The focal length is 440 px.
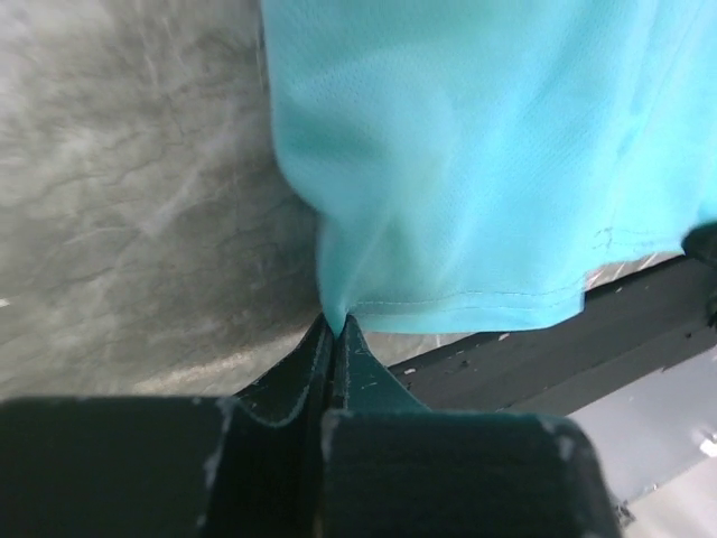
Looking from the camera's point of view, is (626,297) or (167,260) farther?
(626,297)

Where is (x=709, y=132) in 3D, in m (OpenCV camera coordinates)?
(0.142, -0.056, 0.174)

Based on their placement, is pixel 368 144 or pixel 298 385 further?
pixel 368 144

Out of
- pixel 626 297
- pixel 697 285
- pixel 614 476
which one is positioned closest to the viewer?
pixel 626 297

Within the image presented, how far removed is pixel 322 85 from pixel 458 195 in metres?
0.057

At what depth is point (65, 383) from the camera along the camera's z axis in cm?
12.7

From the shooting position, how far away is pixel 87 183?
99 millimetres

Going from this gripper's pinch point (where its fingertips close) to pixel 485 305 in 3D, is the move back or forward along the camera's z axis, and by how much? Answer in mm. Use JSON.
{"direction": "forward", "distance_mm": 22}

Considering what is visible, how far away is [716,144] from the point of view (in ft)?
0.586

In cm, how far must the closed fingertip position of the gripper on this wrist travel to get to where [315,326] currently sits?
2.2

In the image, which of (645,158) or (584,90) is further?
(645,158)

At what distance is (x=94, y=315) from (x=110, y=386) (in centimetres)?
2.9

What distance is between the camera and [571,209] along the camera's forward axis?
15.4 centimetres

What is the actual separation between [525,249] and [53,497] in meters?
0.156

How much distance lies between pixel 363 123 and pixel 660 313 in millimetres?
261

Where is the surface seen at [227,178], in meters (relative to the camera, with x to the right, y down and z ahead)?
(-0.033, -0.024, 0.113)

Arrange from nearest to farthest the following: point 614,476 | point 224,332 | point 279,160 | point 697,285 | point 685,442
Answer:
point 279,160 < point 224,332 < point 697,285 < point 614,476 < point 685,442

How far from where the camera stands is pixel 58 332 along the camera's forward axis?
0.117 m

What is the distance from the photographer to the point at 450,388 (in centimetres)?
21.9

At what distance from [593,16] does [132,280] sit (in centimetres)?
14.6

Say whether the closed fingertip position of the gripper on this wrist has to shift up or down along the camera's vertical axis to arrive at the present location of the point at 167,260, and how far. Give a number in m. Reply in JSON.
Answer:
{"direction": "up", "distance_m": 0.021}

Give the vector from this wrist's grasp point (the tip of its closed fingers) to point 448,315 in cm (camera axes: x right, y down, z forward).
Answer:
(4.1, -0.1, 2.0)

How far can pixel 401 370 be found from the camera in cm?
19.6

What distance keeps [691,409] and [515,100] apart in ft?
1.654

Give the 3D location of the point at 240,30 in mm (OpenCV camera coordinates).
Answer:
(-25, -52, 95)

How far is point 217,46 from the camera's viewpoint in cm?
9.5

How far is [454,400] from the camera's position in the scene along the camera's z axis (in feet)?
0.747
